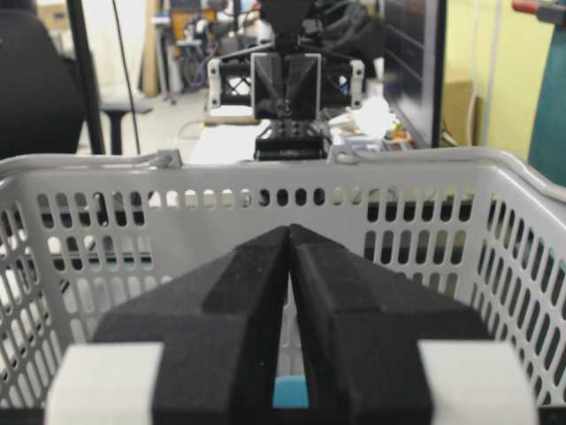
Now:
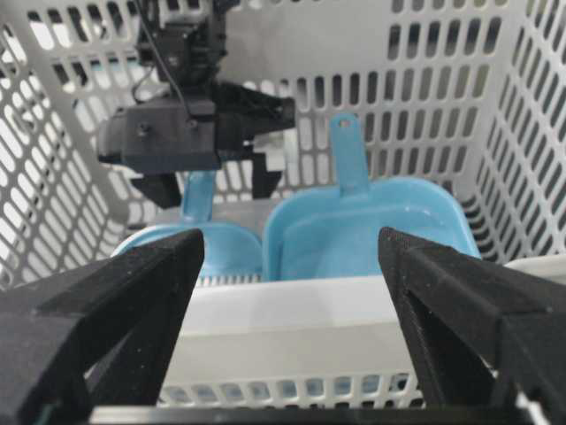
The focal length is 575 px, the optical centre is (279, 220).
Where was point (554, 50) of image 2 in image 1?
[514, 257]
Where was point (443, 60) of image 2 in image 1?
[415, 266]
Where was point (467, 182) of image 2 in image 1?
hidden
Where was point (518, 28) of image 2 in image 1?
[481, 241]
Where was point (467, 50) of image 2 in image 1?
[436, 260]
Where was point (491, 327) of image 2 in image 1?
on the gripper
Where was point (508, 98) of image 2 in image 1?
[477, 304]
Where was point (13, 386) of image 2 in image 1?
on the gripper
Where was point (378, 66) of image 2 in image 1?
hidden
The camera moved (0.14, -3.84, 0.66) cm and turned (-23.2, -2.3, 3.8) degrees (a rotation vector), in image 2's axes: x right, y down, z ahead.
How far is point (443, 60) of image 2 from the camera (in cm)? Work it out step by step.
In image 1: (415, 266)
Lens distortion: small
Without the rotation = (415, 266) rotated by (23.2, 2.3, -3.8) degrees = (443, 15)
Disparity in y = 15 - 60 = -45 px
Pixels from centre = 15 - 220 = -205 px
Depth = (focal length × move down - pixels from centre × move ahead) / disparity = (575 × (-3.84) - (-205) × 0.66) / (-45) = (-2208 - (-135.3)) / (-45) = -2072.7 / (-45) = 46.1 cm
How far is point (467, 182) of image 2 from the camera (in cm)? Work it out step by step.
In image 1: hidden, so can't triangulate
Depth by eye ≈ 52.8 cm
